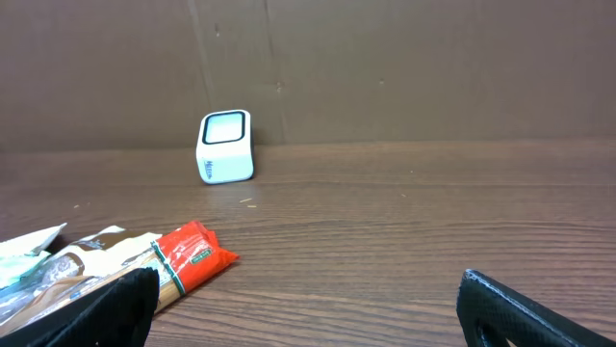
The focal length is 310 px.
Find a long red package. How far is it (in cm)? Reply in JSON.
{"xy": [192, 255], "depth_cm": 32.5}
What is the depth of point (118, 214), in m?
0.475
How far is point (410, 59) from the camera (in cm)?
54.3
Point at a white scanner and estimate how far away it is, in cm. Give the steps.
Location: (224, 146)
Edges: (197, 149), (251, 145)
Apparent size = √((251 - 197)² + (149 - 145)²) = 54 px
Actual size ≈ 9.0 cm
Depth = focal length × actual size / apparent size = 310 × 9.0 / 54 = 51.7 cm
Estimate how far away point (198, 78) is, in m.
0.629
